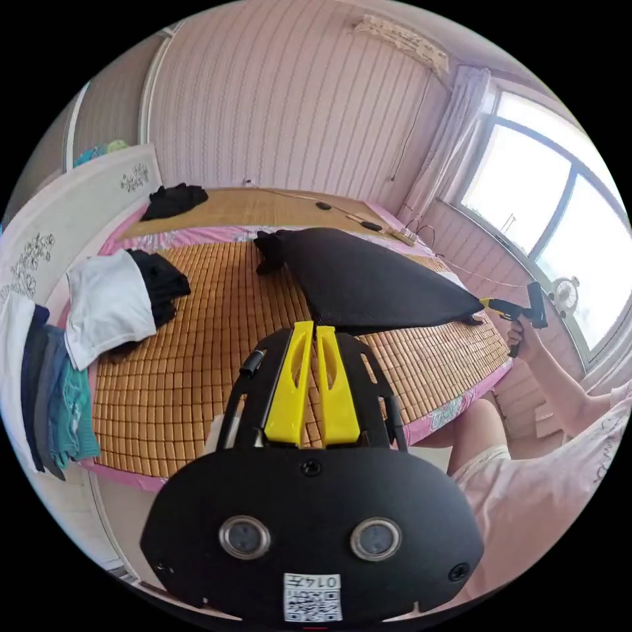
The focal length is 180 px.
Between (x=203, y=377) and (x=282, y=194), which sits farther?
(x=282, y=194)

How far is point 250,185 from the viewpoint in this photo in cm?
135.3

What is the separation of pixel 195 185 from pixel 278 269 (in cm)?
147.5

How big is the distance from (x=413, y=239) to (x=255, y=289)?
1.216m

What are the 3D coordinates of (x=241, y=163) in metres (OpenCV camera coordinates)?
(-0.666, -1.355, 1.144)

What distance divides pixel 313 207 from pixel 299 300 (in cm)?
105.8

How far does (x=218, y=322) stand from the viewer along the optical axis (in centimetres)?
47.5

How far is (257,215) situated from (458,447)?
4.732 ft

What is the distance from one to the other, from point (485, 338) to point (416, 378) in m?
0.639

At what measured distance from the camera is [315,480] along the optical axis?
42 millimetres

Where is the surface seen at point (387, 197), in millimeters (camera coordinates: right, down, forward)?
(808, -1477, 1817)

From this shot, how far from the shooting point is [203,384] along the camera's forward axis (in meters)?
0.362

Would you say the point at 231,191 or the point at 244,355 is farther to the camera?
the point at 231,191

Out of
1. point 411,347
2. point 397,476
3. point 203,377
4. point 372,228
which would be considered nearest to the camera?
point 397,476

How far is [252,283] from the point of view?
0.601 meters

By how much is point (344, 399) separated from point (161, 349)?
0.526 metres

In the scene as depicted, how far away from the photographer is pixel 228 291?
1.805 feet

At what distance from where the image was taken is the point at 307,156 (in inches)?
49.27

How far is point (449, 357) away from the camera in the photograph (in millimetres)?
594

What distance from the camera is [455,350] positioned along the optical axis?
0.625 metres

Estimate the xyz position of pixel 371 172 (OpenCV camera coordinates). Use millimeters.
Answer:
(544, -1555, 1506)

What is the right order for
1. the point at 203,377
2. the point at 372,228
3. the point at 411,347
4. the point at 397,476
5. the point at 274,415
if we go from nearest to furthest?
1. the point at 397,476
2. the point at 274,415
3. the point at 203,377
4. the point at 411,347
5. the point at 372,228

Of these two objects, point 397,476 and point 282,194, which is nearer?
point 397,476
